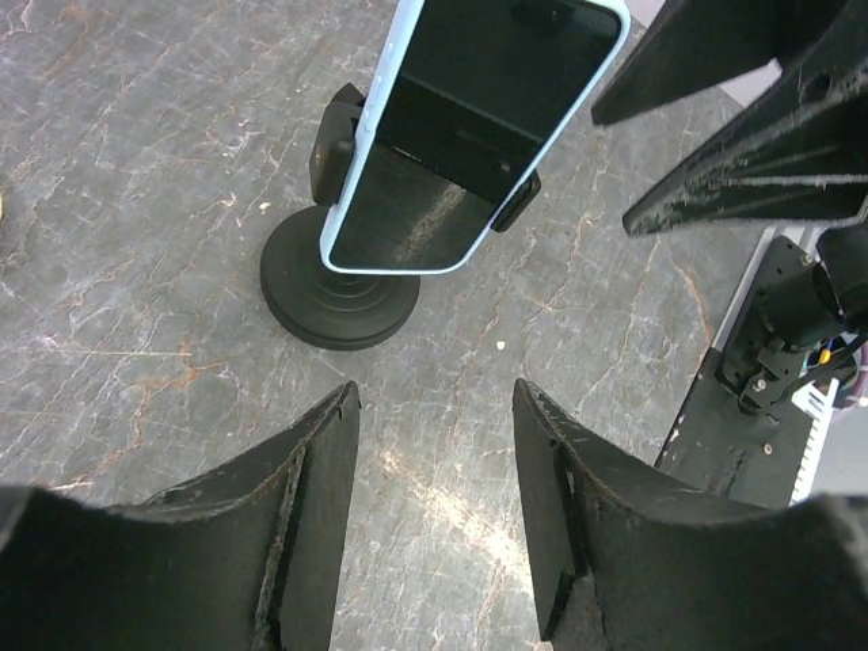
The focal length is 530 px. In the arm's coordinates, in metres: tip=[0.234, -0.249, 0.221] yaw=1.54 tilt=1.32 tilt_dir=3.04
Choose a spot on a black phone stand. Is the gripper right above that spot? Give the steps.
Black phone stand: pixel (335, 311)
Where the gripper would land: (352, 491)
Offset right in the picture ≈ -0.021 m
Offset up in the picture ≈ 0.115 m
Picture right, in the arm's axes = (cos(yaw), sin(yaw)) = (cos(1.54), sin(1.54)) = (0.031, 1.000)
Picture up, in the arm's axes = (-sin(yaw), cos(yaw)) = (-1.000, 0.031)
Move = offset right × picture right + offset up × picture up = -0.021 × (0.031, 1.000) + 0.115 × (-1.000, 0.031) = (-0.116, -0.017) m
Goal = tip + move = (0.234, -0.249) + (-0.116, -0.017) = (0.118, -0.266) m
Distance to move = √((-0.116)² + (-0.017)²) = 0.117 m
Lined up (within 0.02 m)? 0.117 ≥ 0.02, so no
